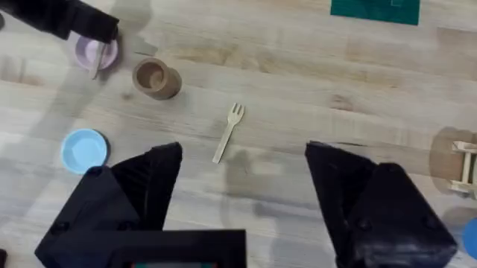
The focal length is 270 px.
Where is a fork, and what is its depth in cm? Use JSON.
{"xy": [235, 114], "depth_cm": 48.0}
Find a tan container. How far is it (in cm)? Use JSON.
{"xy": [156, 78], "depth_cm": 47.2}
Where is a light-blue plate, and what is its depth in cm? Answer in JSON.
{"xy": [85, 144], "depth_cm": 47.8}
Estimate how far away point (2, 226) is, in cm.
46.9
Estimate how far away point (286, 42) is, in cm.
49.8
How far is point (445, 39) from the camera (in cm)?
49.5
